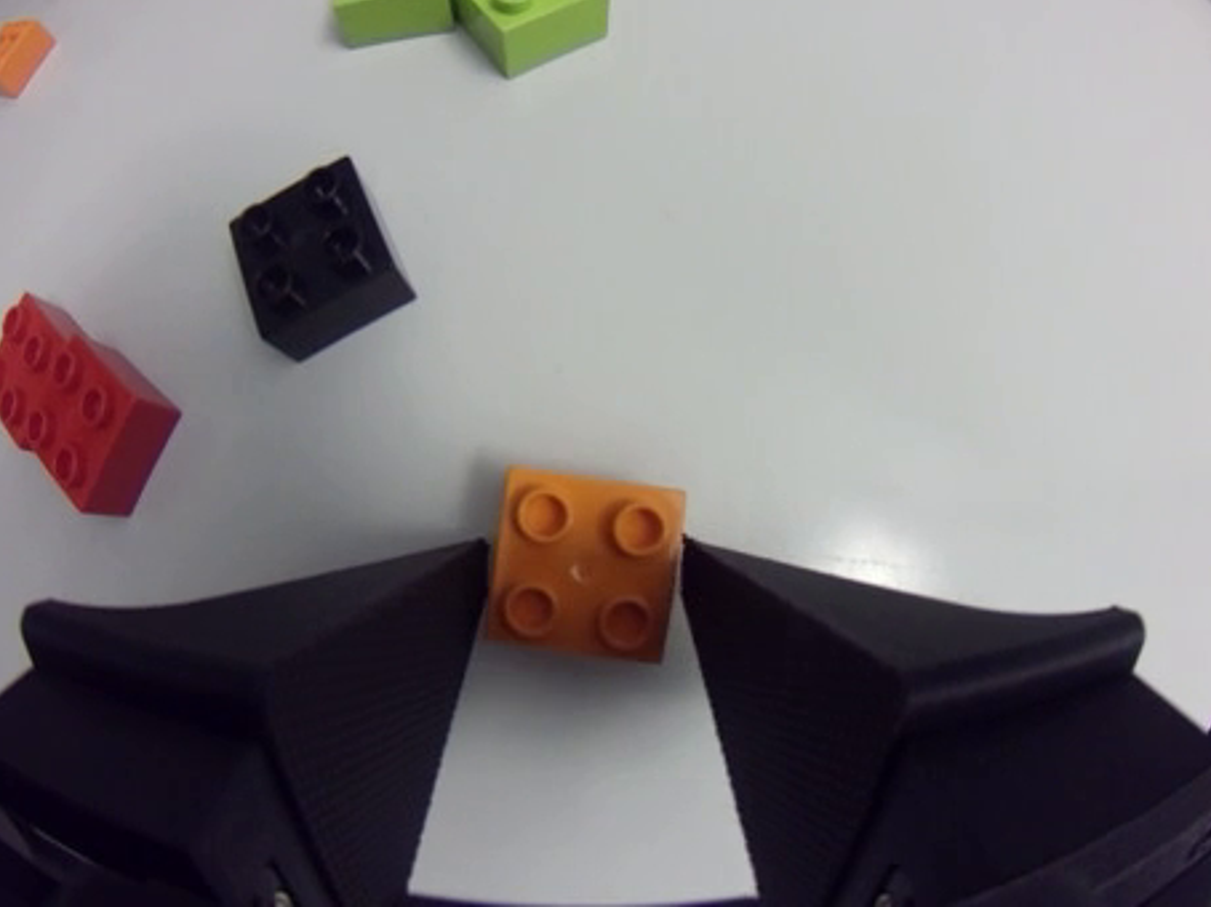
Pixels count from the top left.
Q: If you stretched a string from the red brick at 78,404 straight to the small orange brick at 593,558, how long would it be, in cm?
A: 12.0
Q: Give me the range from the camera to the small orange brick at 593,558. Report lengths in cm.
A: 10.1
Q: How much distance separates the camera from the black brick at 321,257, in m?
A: 0.110
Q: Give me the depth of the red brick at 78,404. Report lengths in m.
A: 0.102
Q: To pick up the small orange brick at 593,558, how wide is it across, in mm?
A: 31
